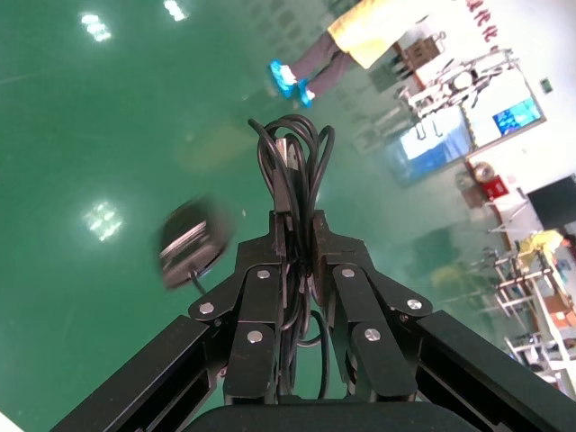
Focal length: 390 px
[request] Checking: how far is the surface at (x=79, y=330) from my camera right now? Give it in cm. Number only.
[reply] 49.7
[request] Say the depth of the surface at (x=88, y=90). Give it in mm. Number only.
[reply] 668
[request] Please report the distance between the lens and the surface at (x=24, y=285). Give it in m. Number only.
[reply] 0.466
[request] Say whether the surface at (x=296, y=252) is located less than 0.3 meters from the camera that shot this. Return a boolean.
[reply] true
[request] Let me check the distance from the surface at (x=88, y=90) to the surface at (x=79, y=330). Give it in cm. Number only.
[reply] 41.2
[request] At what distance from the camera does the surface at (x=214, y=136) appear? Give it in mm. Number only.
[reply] 914
